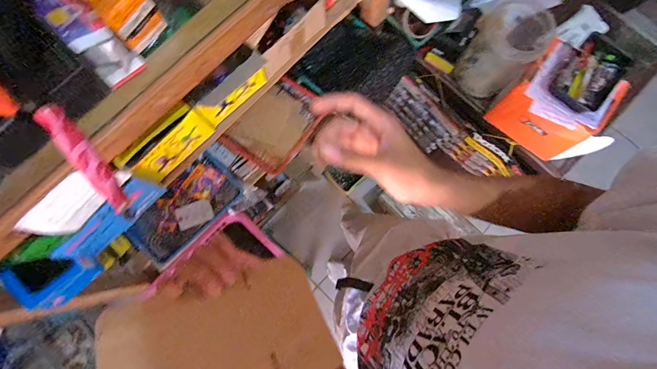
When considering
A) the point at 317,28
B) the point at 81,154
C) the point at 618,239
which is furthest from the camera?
the point at 317,28

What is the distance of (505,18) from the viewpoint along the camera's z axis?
0.769 metres

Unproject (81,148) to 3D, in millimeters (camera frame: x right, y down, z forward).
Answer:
(-245, -36, 321)

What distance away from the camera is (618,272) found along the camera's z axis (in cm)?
23.0

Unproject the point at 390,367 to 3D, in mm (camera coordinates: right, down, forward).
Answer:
(71, 208, 368)

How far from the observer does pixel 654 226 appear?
0.236 metres

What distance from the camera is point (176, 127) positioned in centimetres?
56.1

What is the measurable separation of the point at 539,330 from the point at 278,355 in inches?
7.90

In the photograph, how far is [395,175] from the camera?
32.7cm

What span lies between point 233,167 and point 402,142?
0.618m

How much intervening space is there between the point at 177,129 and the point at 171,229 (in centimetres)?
39.7

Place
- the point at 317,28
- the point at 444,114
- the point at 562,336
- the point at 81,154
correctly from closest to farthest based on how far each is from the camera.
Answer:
the point at 562,336, the point at 81,154, the point at 317,28, the point at 444,114

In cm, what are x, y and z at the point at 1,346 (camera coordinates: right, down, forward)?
(-103.7, 51.4, 102.7)

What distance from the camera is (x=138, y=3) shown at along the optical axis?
14.50 inches

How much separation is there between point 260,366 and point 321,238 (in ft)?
3.920

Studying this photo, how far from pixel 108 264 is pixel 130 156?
0.455m

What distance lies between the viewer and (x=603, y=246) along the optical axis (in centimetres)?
25.4

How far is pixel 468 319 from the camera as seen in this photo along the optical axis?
28.6cm

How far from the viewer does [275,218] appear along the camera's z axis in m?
1.394

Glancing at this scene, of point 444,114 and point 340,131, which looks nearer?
point 340,131

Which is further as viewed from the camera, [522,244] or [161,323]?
[522,244]

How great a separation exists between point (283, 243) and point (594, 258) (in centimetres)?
125.6

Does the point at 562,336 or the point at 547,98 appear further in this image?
the point at 547,98
